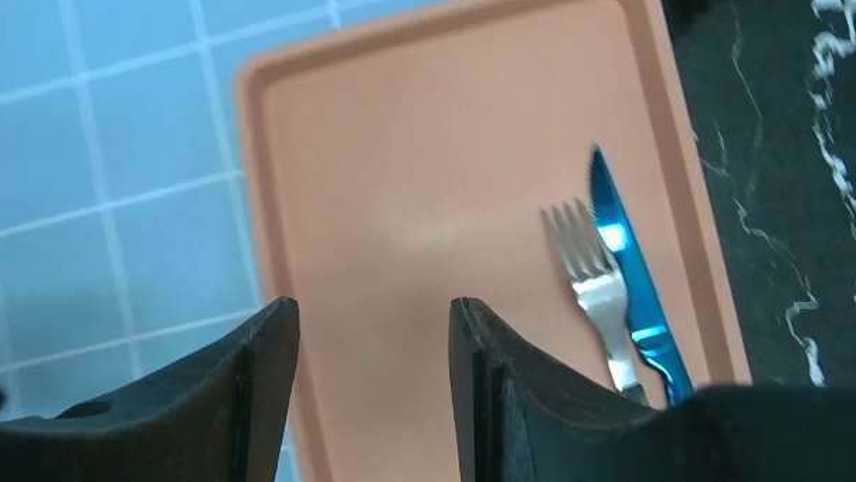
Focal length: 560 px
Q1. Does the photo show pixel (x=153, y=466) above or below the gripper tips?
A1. Pixel (x=153, y=466) appears below the gripper tips in the photo.

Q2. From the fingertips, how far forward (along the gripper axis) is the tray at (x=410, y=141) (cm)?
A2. That'd be 17.0cm.

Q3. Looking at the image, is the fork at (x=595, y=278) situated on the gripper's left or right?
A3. Should be right.

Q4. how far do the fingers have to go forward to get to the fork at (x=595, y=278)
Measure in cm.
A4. It's 8.2cm.

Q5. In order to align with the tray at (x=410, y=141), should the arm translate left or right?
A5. Right, I think.

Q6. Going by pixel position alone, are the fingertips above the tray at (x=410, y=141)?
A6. No.

